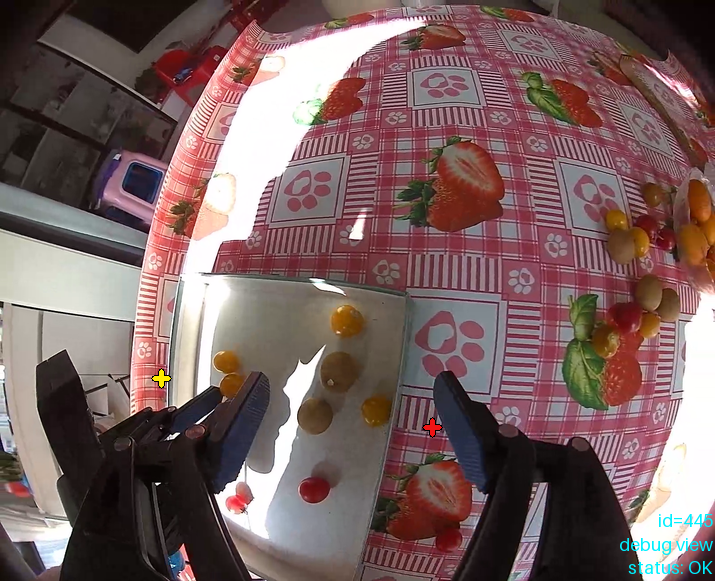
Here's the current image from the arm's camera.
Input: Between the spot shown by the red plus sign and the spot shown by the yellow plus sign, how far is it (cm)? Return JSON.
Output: {"value_cm": 27.4}
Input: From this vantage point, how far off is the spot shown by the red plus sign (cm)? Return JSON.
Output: {"value_cm": 16.9}
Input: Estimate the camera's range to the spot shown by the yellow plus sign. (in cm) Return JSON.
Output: {"value_cm": 24.3}
